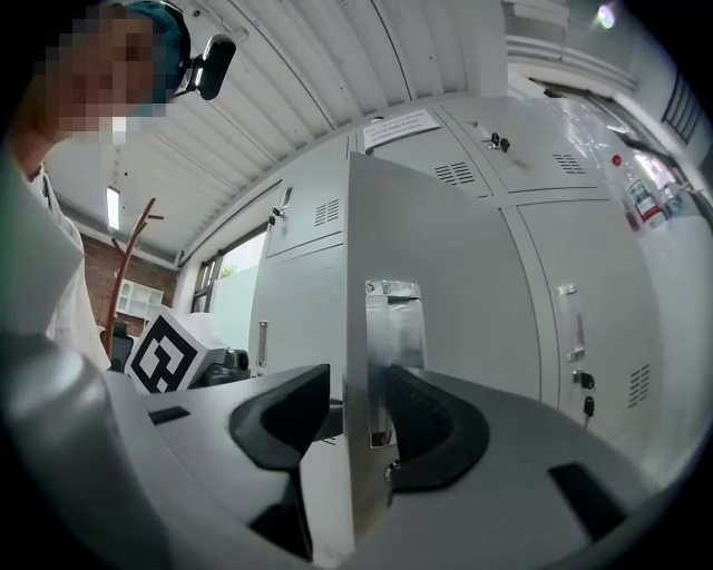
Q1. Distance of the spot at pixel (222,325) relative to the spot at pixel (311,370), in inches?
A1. About 98.8 in.

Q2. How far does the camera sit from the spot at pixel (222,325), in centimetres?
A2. About 181.5 cm.

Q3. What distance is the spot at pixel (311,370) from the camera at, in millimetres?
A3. About 89 mm.

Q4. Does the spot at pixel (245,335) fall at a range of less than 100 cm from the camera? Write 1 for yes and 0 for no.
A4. 0

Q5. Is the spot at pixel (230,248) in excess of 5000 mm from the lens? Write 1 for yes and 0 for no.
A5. 0

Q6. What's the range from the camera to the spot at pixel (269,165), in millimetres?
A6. About 1505 mm.

